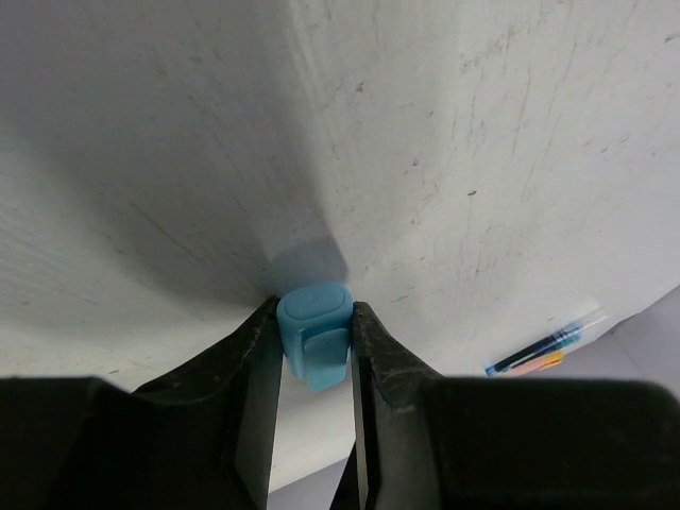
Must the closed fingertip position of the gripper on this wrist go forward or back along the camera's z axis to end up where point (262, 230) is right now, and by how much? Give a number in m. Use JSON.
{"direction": "back", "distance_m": 0.038}

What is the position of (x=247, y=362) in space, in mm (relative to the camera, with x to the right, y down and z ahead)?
(-18, 22, 87)

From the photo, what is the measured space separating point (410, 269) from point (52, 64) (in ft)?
0.442

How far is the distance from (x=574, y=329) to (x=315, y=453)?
340mm

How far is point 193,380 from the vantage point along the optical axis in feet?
0.245

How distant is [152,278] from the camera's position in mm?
111

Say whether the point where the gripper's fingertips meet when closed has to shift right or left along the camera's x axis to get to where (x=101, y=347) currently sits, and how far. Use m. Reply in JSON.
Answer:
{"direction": "left", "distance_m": 0.067}

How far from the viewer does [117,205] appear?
0.285ft

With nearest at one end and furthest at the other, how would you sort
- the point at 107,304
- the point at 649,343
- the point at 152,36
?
the point at 152,36
the point at 107,304
the point at 649,343

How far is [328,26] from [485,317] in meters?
0.245

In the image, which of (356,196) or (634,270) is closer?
(356,196)

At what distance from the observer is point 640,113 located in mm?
134

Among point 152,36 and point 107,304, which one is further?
point 107,304

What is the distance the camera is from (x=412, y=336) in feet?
0.824

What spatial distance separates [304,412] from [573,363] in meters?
0.636

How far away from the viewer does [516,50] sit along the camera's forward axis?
92 millimetres

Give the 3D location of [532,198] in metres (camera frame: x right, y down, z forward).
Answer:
(0.076, -0.023, 0.157)

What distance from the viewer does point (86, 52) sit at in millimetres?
61

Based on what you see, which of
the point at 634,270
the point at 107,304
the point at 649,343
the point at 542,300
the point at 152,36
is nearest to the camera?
the point at 152,36

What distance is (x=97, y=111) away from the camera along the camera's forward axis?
6.9cm

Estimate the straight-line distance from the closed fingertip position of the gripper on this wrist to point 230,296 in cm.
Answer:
3.2

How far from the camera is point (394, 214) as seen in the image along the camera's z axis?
0.426 ft

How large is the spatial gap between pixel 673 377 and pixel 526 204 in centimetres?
68.2

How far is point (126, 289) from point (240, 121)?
2.33 inches

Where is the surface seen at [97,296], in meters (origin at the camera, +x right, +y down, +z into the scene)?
(-0.062, 0.010, 0.109)

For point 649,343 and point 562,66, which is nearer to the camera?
point 562,66

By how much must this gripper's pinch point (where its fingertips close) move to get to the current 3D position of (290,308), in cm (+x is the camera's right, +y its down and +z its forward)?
(-0.7, -0.1, -2.1)
